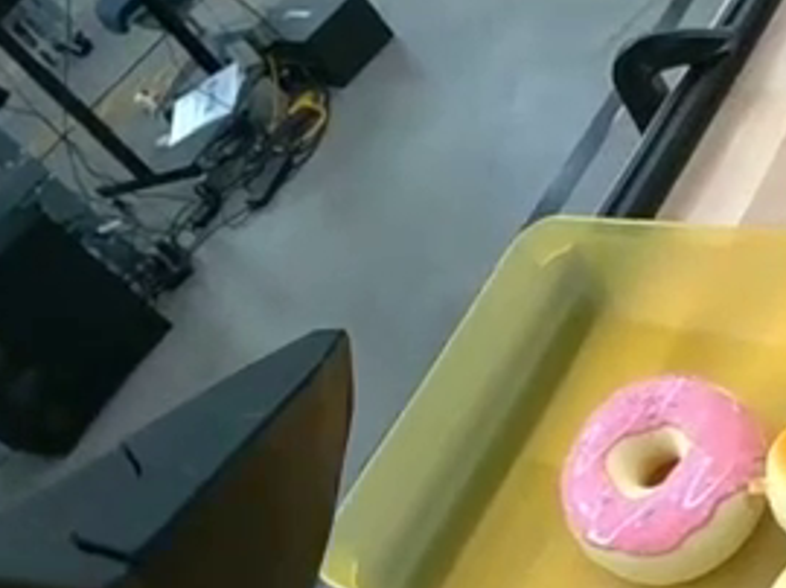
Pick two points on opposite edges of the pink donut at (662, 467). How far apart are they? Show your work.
Real size ≈ 7.7 cm
Edges: (663, 379), (663, 583)
Size in the image = 583 - 379 = 204 px
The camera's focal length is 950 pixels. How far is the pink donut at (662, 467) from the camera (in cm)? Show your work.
Depth = focal length × real size / size in the image = 950 × 7.7 / 204 = 35.9 cm
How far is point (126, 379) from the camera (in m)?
2.73
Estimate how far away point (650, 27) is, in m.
2.53
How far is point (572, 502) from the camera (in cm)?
36.8
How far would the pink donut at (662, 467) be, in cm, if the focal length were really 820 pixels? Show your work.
Depth = focal length × real size / size in the image = 820 × 7.7 / 204 = 31.0 cm
